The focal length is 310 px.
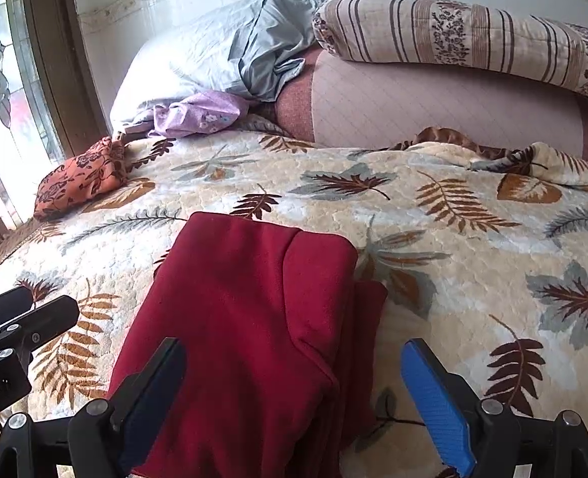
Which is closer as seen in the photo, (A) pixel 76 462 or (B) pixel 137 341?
(A) pixel 76 462

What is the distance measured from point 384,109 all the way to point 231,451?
62.0 centimetres

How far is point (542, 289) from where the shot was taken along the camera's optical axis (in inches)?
10.71

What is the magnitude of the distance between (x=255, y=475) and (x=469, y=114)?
656 mm

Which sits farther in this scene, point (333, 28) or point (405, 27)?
point (333, 28)

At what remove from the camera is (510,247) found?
12.90 inches

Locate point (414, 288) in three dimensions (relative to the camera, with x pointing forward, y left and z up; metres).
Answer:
(0.306, -0.127, -0.051)

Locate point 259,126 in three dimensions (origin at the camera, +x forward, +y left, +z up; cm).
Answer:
(66.4, 7.7, 25.4)

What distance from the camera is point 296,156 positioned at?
583 mm

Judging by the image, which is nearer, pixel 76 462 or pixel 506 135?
pixel 76 462

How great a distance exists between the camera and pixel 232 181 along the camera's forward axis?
522 millimetres

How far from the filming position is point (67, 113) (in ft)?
2.896

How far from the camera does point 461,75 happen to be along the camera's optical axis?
19.63 inches

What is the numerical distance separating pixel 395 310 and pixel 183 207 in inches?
14.03

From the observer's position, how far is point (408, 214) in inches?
15.72

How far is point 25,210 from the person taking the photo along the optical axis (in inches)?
31.11

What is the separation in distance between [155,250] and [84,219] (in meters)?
0.246
